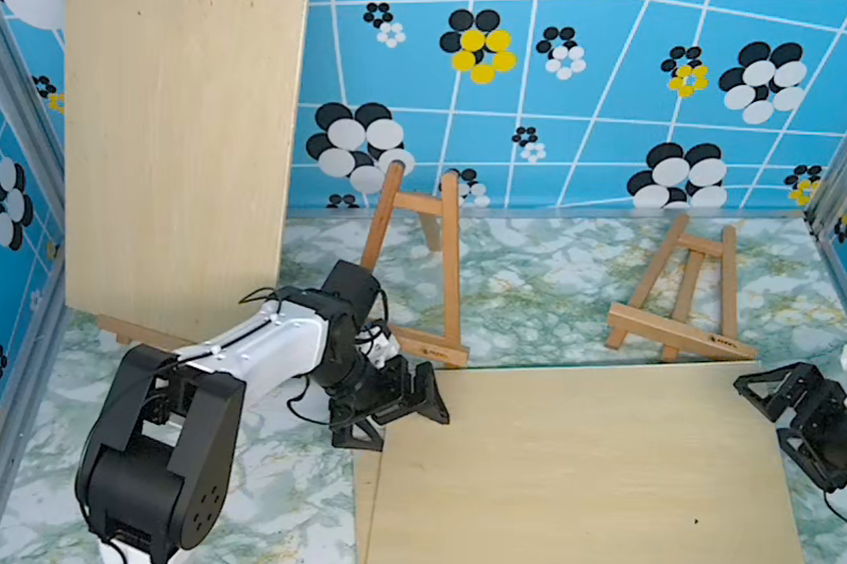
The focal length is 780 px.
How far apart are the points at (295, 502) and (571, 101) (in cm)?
66.6
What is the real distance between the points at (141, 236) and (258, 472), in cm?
32.2
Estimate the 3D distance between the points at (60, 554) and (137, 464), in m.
0.437
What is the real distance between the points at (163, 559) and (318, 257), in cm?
67.1
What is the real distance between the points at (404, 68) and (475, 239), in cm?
28.4
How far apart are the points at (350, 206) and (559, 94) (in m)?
0.372
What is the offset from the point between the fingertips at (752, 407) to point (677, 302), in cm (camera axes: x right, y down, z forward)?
1.3, -10.9, 26.7
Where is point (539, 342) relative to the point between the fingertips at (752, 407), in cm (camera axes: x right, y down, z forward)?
-19.3, -5.4, 22.6
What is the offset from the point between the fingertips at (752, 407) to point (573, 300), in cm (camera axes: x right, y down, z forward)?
-13.7, -11.2, 26.7
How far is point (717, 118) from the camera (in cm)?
113.5
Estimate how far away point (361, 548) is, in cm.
88.5
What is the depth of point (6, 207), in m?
1.093
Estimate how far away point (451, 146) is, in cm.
118.2
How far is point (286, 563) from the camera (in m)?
0.890
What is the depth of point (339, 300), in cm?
83.5
